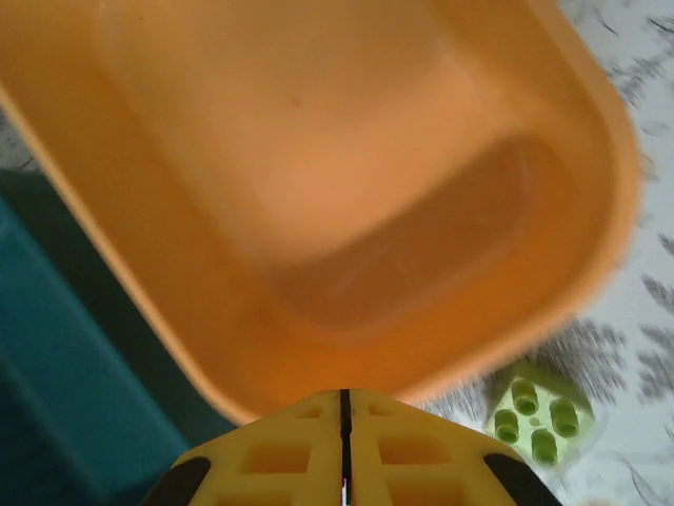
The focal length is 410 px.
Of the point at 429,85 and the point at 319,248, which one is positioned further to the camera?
the point at 319,248

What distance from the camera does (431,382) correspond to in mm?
133

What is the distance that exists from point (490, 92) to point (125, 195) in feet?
0.524

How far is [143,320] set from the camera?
18.7 cm

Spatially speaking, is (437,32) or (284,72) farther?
(284,72)

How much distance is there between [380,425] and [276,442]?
18mm

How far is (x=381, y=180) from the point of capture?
0.612ft

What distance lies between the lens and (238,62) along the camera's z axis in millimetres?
194

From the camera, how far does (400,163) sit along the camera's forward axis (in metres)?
0.183

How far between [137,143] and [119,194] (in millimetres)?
41

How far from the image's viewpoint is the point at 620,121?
0.107 m

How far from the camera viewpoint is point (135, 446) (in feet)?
0.829

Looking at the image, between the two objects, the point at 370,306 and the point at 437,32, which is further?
the point at 370,306

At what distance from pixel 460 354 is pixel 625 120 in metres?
0.082

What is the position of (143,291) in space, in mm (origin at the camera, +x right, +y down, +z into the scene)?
(-75, 15, 156)

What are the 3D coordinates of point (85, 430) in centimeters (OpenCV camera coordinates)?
(-16.3, 11.4, 26.1)

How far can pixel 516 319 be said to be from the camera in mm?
133
